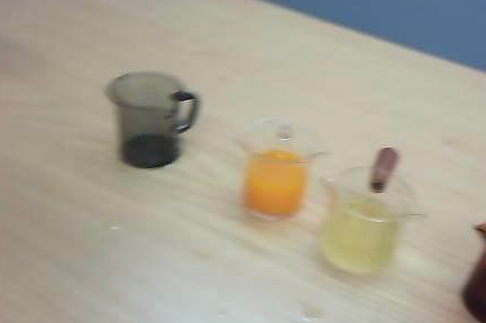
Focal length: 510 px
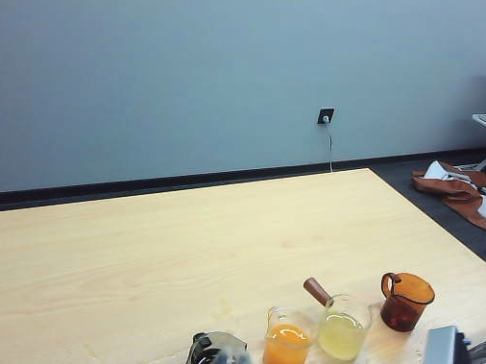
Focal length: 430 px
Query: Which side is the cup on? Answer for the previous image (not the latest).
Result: Left.
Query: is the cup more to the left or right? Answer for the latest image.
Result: Right.
